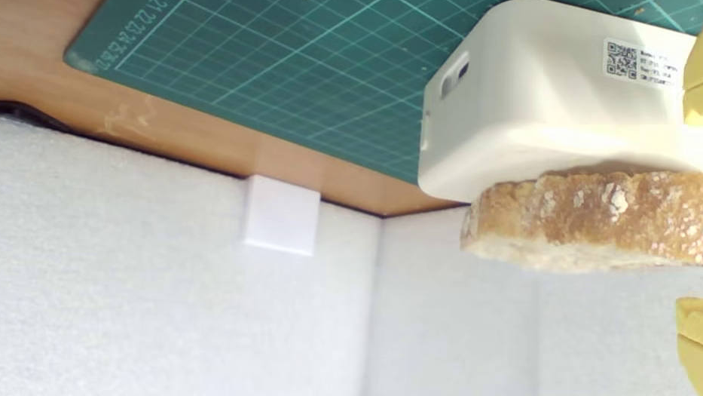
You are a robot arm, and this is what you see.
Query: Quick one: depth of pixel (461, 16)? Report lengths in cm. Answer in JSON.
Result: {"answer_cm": 26.0}
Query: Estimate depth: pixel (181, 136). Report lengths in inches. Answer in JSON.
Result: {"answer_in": 18.9}
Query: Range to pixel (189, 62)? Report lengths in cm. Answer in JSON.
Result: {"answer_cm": 33.6}
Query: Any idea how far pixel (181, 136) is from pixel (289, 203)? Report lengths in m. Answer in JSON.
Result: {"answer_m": 0.146}
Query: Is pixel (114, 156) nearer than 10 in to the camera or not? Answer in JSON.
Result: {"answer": false}
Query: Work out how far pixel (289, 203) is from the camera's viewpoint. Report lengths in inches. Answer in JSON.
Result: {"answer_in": 23.2}
